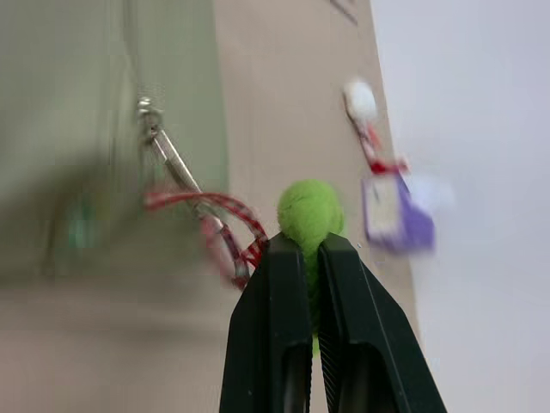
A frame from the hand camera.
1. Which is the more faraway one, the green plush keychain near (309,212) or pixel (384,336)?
The green plush keychain near (309,212).
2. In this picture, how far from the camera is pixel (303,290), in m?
Estimated at 0.07 m.
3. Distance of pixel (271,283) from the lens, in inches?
I'd estimate 3 in.
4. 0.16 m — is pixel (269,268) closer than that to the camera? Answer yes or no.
Yes
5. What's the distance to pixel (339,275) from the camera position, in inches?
Maybe 3 in.
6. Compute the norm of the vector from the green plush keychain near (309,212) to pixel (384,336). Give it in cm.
About 3 cm, straight-line.
